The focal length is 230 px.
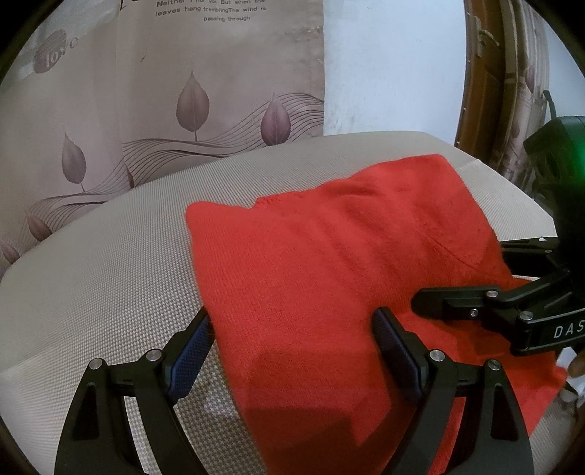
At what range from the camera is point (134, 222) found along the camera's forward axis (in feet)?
0.752

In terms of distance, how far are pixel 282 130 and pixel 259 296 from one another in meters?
0.347

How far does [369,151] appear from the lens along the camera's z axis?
13.28 inches

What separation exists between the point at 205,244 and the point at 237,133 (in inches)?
10.77

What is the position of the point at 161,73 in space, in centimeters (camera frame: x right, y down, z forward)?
(-17.3, -22.8, 19.1)

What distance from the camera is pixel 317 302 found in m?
0.103

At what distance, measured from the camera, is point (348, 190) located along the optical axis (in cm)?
16.3

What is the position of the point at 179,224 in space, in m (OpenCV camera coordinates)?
(-0.122, -0.023, 0.219)

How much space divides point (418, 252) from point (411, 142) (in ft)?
1.248

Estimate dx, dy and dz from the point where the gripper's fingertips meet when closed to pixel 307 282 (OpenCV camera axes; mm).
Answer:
(7, -17, -22)

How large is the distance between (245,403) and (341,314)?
60mm

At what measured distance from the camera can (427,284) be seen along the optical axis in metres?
0.114

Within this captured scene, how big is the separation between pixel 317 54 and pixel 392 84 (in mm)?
202

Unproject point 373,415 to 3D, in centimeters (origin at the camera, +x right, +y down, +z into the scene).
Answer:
(3.4, 7.1, 7.0)

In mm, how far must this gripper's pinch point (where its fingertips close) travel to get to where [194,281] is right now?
86

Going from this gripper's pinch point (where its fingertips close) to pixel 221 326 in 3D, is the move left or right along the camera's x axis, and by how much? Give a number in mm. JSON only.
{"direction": "left", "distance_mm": 32}

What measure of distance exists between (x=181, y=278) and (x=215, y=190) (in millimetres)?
134

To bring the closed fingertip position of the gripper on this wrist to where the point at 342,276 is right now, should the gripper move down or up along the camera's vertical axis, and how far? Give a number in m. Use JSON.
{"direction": "up", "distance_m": 0.019}

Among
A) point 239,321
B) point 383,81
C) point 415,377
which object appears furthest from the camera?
point 383,81

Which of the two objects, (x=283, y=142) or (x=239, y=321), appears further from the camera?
(x=283, y=142)

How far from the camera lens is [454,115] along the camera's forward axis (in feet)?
1.570

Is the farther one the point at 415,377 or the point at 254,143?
the point at 254,143

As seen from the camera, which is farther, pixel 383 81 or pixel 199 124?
pixel 383 81

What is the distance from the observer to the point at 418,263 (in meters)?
0.119

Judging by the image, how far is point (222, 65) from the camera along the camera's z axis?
0.230 meters

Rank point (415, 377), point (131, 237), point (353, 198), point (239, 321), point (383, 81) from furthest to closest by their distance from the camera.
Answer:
point (383, 81) > point (131, 237) > point (353, 198) > point (239, 321) > point (415, 377)

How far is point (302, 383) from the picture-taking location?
78 millimetres
